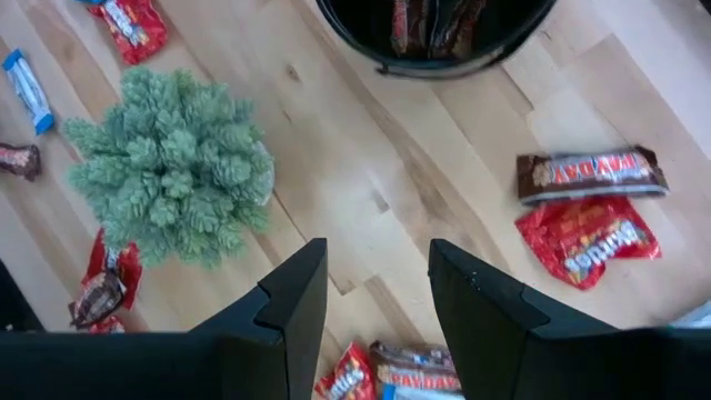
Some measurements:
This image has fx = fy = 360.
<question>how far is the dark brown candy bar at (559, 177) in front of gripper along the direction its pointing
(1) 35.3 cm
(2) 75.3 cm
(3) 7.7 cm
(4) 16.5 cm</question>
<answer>4</answer>
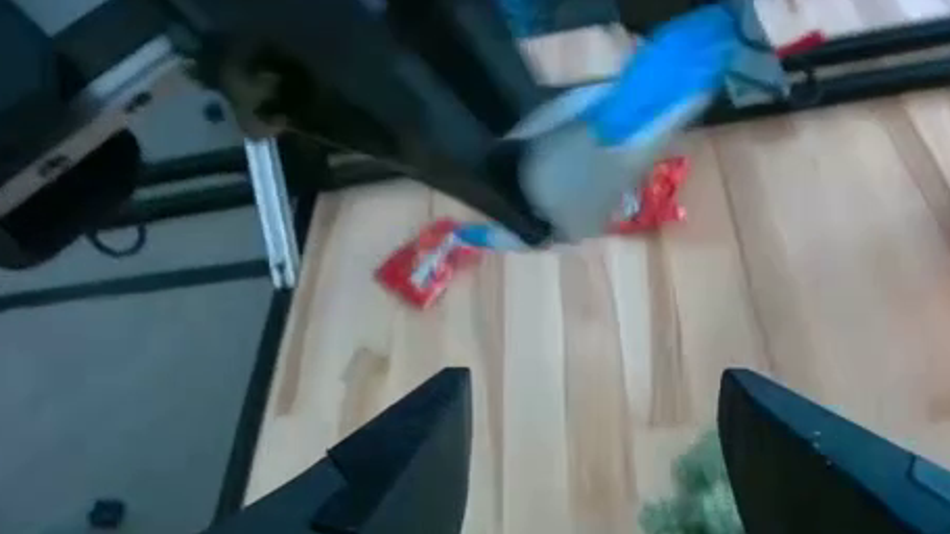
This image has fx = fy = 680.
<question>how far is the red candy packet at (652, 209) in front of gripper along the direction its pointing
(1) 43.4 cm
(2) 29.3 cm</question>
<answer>1</answer>
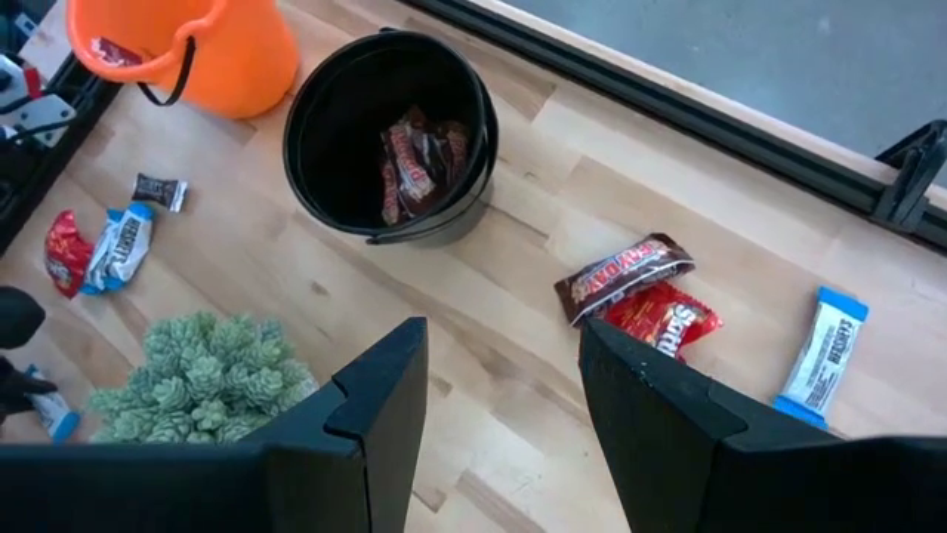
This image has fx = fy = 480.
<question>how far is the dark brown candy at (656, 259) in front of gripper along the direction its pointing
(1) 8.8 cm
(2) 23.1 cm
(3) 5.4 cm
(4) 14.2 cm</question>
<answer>2</answer>
